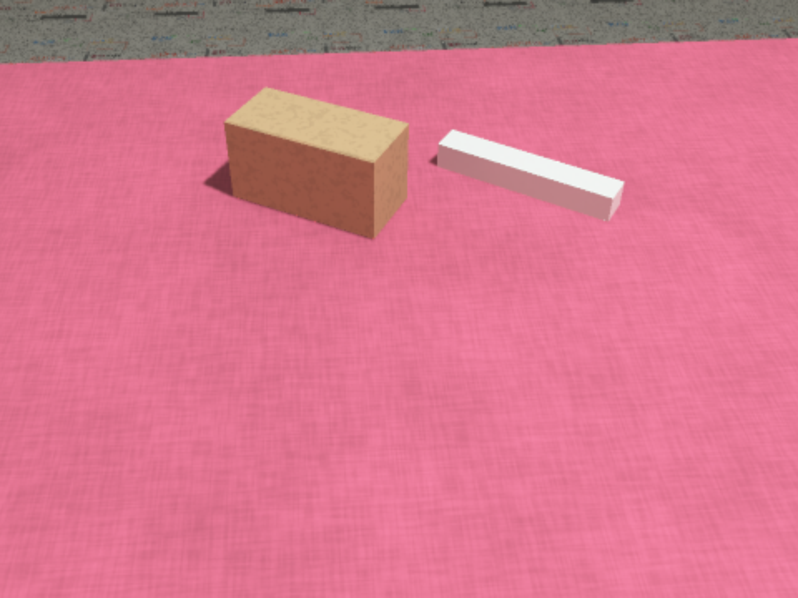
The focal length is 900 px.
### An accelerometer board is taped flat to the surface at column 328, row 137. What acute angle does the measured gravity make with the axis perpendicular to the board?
0 degrees

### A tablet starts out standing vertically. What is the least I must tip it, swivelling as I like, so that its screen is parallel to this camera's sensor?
42 degrees

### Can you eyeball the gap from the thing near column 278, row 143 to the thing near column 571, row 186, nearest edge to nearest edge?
33 millimetres

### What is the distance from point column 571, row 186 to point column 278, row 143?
138 millimetres

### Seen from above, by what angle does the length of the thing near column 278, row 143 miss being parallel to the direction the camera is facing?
66 degrees

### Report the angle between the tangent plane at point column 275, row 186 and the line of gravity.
0 degrees

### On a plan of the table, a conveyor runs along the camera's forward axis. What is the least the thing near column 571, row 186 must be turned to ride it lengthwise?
61 degrees

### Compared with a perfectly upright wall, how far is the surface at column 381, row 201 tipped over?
0 degrees

